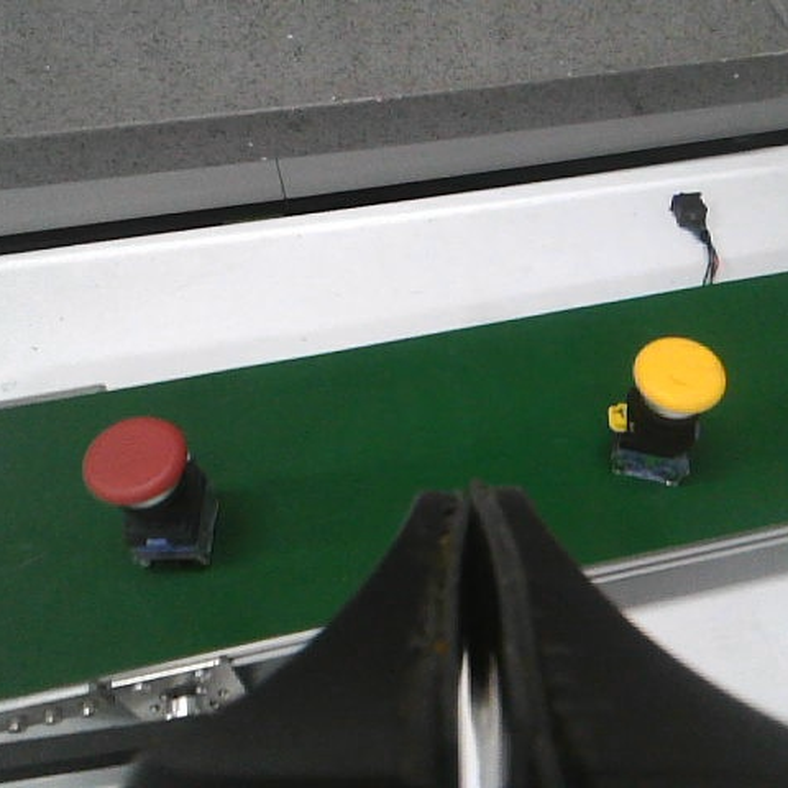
In reality, the red button near x=137, y=460 is 3.8 centimeters wide.
By my estimate, the red button near x=137, y=460 is 31.3 centimeters from the camera.
To fit around the yellow button near x=680, y=376, the fingers should spread 3.7 centimeters.
The camera depth at the yellow button near x=680, y=376 is 34.2 centimeters.
A string stretched from the yellow button near x=680, y=376 to the red button near x=137, y=460 would measure 22.3 centimeters.
